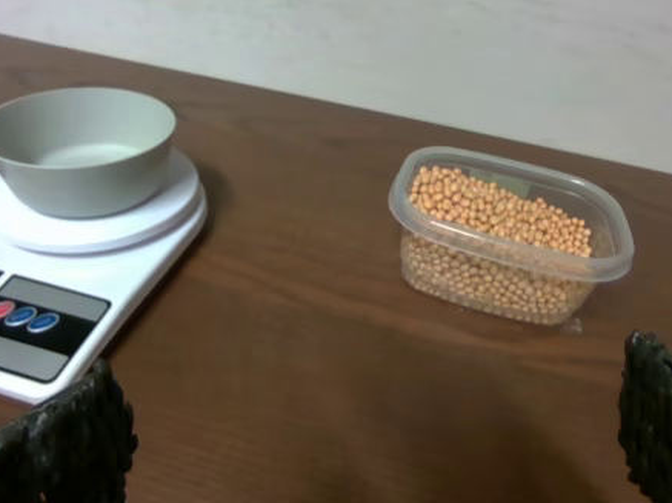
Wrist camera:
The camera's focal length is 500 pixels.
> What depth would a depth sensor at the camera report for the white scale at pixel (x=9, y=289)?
roughly 0.291 meters
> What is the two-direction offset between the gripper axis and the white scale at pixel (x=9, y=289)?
0.206 meters left / 0.085 meters down
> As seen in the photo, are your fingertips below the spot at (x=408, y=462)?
no
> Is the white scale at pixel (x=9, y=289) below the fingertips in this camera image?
no
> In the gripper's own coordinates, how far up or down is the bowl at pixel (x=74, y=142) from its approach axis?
0.030 meters down
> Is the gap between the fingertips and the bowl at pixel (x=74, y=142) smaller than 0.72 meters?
yes
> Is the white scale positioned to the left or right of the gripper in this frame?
left
